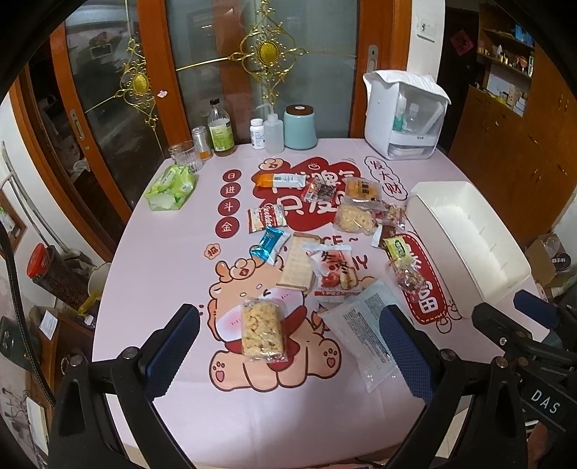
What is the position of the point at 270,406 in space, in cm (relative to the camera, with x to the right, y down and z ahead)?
(-2.4, 23.7, 26.1)

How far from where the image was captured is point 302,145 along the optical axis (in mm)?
664

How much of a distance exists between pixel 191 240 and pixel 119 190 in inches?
28.65

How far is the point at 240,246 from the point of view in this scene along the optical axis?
0.443 metres

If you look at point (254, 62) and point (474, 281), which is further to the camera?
point (254, 62)

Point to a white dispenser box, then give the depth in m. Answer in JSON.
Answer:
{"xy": [403, 115], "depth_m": 0.540}

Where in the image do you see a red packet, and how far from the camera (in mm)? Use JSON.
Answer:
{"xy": [335, 274], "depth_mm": 347}

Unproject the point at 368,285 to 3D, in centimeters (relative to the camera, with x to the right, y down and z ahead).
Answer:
(14.7, 7.5, 37.9)

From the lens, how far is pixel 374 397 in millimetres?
259

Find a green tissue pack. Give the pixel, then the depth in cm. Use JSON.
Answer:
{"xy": [171, 187], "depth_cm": 52.1}

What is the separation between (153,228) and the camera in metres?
0.485

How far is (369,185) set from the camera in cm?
49.6

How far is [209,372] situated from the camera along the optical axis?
292 millimetres

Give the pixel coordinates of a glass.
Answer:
(185,155)

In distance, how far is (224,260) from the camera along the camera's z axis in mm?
423

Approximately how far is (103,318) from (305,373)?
42.4 cm

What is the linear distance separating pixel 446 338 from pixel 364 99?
2.492 feet

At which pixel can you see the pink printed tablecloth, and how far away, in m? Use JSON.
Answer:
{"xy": [152, 288], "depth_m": 0.383}

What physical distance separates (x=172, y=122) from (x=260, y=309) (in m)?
0.689

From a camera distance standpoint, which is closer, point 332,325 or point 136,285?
point 332,325

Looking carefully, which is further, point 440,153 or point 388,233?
point 440,153

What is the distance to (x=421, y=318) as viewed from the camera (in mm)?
333

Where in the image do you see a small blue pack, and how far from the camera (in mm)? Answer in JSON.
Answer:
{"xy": [270, 242], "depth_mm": 423}
